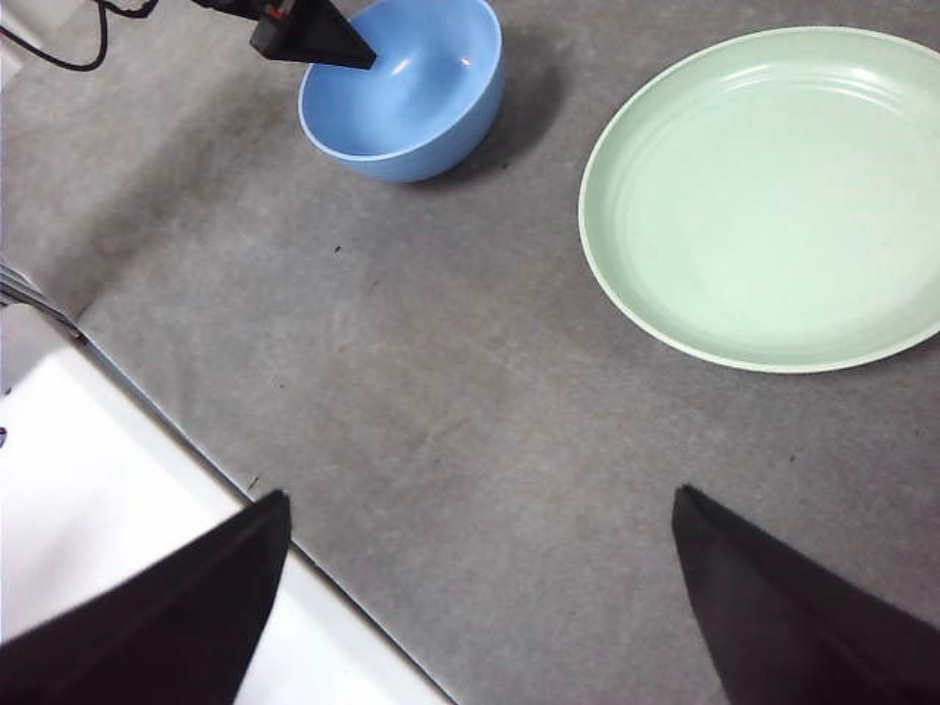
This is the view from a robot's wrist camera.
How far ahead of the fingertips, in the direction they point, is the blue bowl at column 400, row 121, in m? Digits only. 0.384
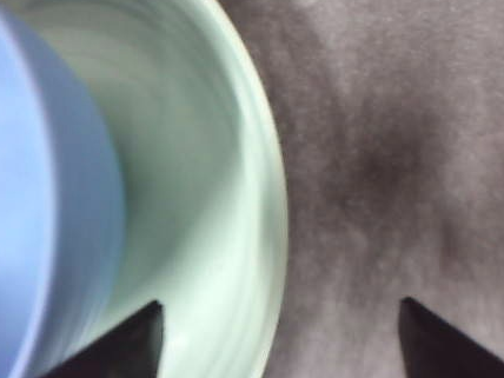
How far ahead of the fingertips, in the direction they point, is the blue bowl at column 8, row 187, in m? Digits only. 0.076
